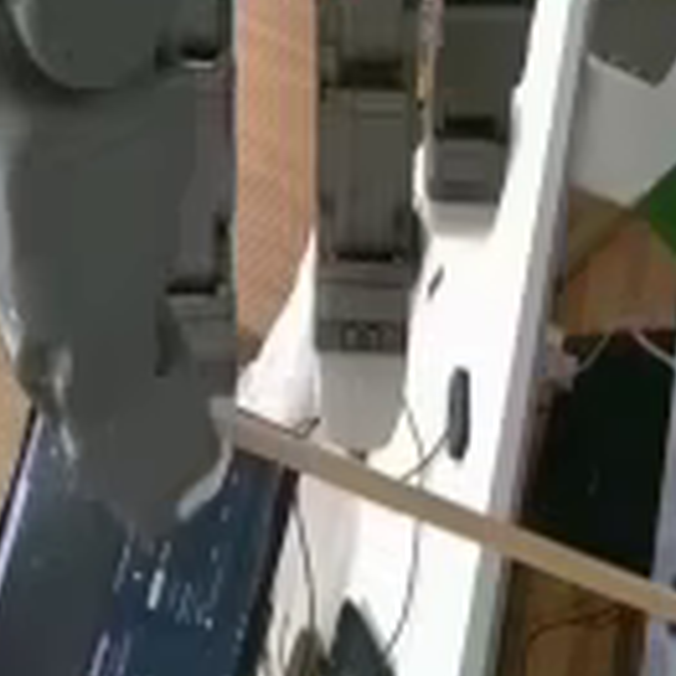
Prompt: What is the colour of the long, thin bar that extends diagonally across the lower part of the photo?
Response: The long, thin bar is beige.

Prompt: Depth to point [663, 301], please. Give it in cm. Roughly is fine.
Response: 155 centimetres

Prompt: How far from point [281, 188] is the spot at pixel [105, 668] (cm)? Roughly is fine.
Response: 186 centimetres

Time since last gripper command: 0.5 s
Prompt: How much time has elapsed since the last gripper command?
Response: 0.5 s

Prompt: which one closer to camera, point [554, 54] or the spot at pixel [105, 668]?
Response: Point [554, 54]

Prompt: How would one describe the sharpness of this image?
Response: The image is blurry and lacks fine detail.

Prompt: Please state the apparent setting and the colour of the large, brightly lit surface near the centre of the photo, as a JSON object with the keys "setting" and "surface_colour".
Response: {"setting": "indoors", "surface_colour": "white"}

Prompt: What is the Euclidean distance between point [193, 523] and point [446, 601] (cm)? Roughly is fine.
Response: 38 centimetres

